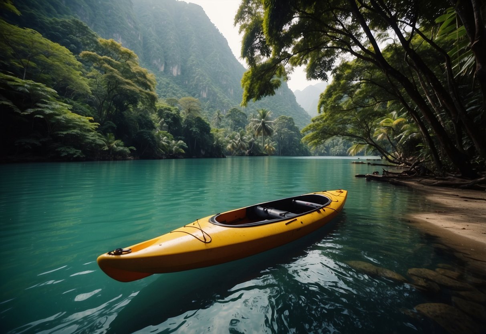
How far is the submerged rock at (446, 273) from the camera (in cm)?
294.7
